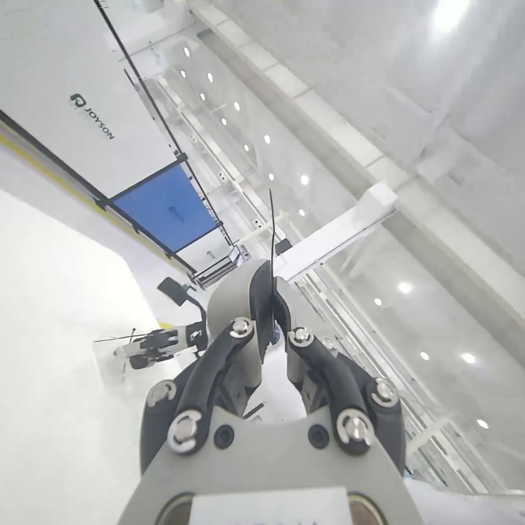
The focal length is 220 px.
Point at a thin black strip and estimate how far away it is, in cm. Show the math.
Location: (181, 157)
Endpoints: (107, 201), (186, 155)
Apparent span = sqrt((186 - 107)^2 + (201 - 155)^2) = 91 px
Real span ≈ 98.1 cm
Distance = focal length * real span / apparent span = 220 * 98.1 / 91 = 237.2 cm
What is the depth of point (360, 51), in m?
2.274
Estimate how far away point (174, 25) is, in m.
4.238
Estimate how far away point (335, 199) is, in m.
3.778
